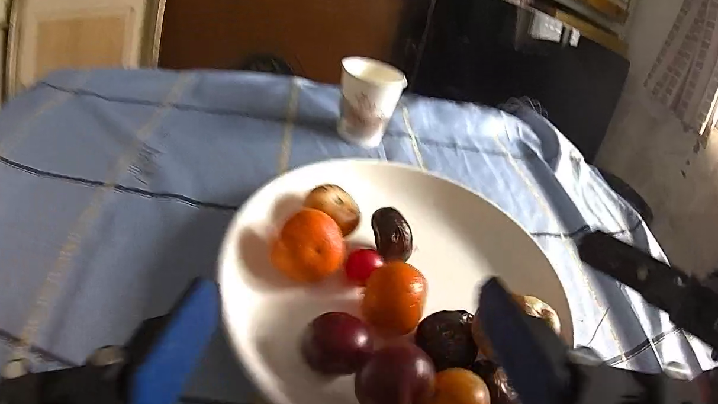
In a depth map where nearer surfaces are rendered brighter, which of the paper cup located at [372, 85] or the orange located at [309, 243] would appear darker? The paper cup
If you spun the picture half a turn, which of the orange located at [309, 243] or the paper cup would sit higher in the frame? The orange
Moving the orange located at [309, 243] and the paper cup only sideways so that one eclipses the other as seen from the camera, which does the eclipsing, the orange located at [309, 243] or the paper cup? The orange
